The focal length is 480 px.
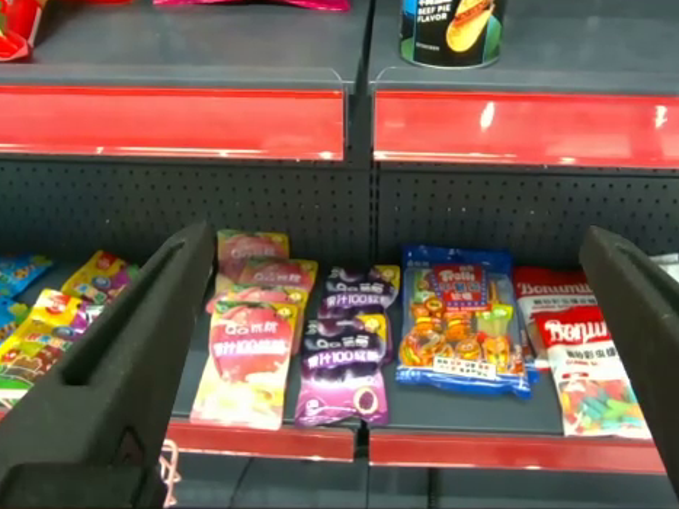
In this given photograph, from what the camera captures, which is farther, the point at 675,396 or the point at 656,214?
the point at 656,214

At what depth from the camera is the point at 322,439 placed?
544 mm

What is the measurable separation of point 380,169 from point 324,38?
31.2cm

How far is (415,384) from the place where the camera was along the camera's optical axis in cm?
57.3

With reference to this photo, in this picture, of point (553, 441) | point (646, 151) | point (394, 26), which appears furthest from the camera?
point (553, 441)

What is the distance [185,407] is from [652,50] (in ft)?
1.890

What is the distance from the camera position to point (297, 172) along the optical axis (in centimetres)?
65.3

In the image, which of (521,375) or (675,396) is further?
(521,375)

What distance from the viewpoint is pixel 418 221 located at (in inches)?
27.16

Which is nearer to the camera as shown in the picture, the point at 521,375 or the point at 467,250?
the point at 521,375

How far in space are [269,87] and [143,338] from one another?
214mm

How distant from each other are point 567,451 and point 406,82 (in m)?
0.478

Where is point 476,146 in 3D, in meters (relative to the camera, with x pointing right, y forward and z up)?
(0.080, 0.269, 0.063)

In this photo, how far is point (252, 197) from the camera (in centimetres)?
68.9

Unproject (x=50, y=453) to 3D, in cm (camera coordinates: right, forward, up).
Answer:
(-4.0, 6.7, -2.8)

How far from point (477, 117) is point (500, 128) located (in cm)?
1.5

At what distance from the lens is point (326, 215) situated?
699 millimetres

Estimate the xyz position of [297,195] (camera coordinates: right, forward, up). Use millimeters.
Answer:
(-58, 679, 83)

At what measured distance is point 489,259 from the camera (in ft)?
2.244

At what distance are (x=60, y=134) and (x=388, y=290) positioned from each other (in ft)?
1.511

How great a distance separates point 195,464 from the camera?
86.0cm

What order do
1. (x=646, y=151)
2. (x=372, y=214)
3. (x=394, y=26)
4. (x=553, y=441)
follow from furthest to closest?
(x=372, y=214), (x=553, y=441), (x=394, y=26), (x=646, y=151)

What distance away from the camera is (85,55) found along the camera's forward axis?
32.4 cm
